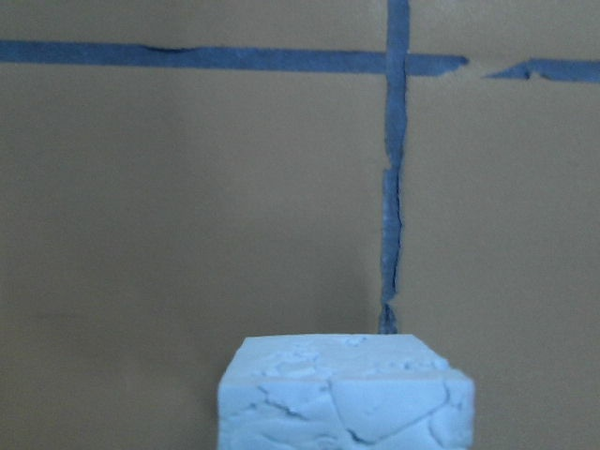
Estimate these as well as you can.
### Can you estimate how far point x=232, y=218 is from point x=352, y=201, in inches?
Around 2.1in.

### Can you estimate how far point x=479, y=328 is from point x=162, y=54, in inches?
Around 7.3in.

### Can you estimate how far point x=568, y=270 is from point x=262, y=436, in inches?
Around 6.2in.

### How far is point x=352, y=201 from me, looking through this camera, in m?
0.193m from the camera.

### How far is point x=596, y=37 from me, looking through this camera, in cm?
19.7cm, roughly.

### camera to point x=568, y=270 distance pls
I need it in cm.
19.5cm.

